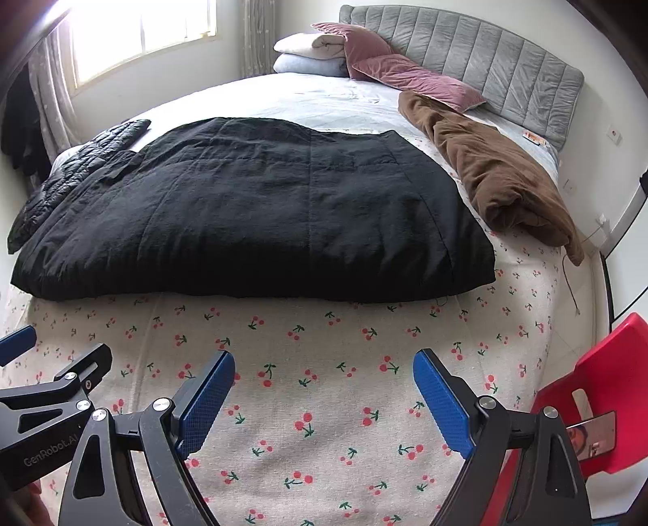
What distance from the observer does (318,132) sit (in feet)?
1.227

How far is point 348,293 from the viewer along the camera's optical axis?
19.5 cm

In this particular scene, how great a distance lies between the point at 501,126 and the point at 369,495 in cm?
139.0

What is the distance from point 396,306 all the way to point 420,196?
0.114 m

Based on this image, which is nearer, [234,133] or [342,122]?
[234,133]

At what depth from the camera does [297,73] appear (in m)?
1.165

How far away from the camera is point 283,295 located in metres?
0.199

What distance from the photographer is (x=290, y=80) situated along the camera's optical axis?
3.187 feet

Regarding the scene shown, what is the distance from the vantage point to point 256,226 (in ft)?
0.596

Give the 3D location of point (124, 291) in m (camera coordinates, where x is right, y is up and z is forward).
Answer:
(-0.183, -0.006, 0.175)

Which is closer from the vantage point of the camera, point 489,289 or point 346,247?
point 346,247

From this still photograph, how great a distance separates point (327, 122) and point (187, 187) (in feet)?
1.399

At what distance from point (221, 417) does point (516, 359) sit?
25.8 centimetres

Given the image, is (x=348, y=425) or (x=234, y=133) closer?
(x=348, y=425)

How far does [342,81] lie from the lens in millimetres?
979

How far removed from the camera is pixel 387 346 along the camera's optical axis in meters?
0.192

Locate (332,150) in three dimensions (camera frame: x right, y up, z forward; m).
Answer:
(0.010, 0.181, 0.303)

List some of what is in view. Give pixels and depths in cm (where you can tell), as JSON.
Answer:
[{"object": "grey channel-tufted headboard", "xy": [486, 53]}, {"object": "cream cherry-print cotton sheet", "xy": [324, 404], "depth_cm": 16.2}, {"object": "crumpled brown fleece garment", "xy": [493, 178], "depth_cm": 27.8}, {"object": "large black quilted padded garment", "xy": [251, 214], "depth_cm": 19.0}]
